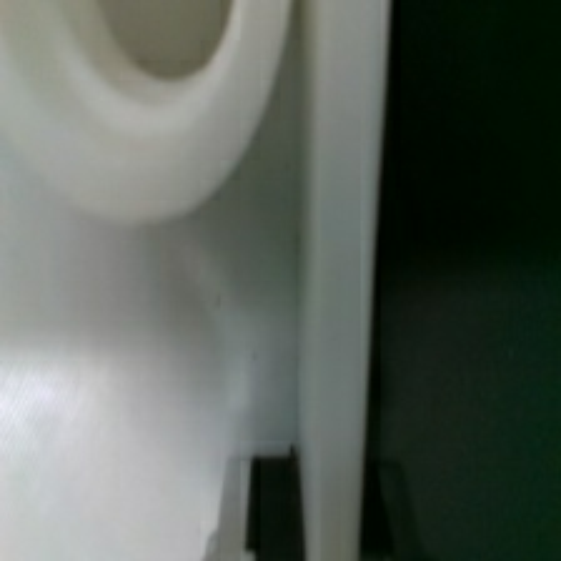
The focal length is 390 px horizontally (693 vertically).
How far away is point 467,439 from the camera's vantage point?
9.9cm

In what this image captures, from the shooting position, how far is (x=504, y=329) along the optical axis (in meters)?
0.093

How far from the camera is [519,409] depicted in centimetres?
9.8

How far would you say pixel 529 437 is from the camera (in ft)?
0.328

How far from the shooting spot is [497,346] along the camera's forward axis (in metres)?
0.094

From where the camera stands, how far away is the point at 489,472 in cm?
10.2
